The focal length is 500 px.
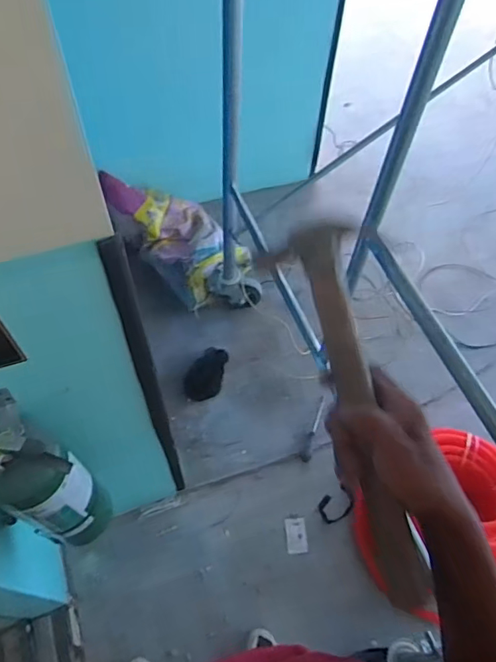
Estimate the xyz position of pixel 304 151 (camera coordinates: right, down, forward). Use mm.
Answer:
(225, -720, 2013)

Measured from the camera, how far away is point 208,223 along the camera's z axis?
5.972ft

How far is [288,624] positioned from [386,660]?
264mm

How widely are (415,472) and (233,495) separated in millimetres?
1168

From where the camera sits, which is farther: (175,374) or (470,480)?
(175,374)

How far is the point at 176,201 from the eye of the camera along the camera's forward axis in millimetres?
1821

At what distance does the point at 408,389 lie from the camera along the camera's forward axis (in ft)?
5.494

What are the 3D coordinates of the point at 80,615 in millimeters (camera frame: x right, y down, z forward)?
(-434, 737, 1299)

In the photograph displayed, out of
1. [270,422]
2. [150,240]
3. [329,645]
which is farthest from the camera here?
[150,240]

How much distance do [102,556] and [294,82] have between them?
1692mm

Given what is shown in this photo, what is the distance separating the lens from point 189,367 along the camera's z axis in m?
1.651

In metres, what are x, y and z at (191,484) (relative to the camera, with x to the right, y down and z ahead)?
(-0.163, 0.448, 1.463)

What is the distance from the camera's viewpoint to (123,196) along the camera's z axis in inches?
67.95

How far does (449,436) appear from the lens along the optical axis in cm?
140.6

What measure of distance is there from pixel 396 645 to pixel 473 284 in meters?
1.265

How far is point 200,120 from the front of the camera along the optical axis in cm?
165.9

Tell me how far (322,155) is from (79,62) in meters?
1.029

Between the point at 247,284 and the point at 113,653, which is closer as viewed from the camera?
the point at 113,653

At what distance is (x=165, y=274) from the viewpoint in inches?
70.29

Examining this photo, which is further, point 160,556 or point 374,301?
point 374,301

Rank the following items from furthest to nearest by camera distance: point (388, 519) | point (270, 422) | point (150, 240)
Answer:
1. point (150, 240)
2. point (270, 422)
3. point (388, 519)

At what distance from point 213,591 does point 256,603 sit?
11.7 cm

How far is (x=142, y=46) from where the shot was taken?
152.9cm
